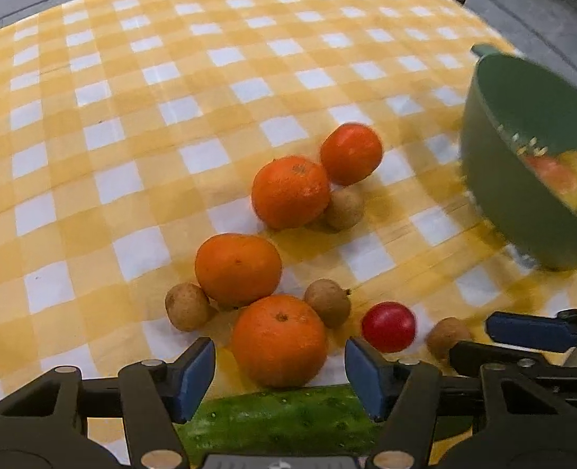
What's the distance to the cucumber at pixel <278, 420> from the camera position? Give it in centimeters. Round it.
I'd estimate 15 cm.
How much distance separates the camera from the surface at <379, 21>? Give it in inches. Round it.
The surface at <379, 21> sits about 17 in away.
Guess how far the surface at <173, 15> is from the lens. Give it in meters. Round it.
Maybe 0.37 m.
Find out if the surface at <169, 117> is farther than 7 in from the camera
yes
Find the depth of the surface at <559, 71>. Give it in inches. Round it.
Depth: 57 in.
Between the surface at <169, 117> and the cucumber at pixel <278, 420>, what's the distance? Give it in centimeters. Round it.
Around 23 cm.
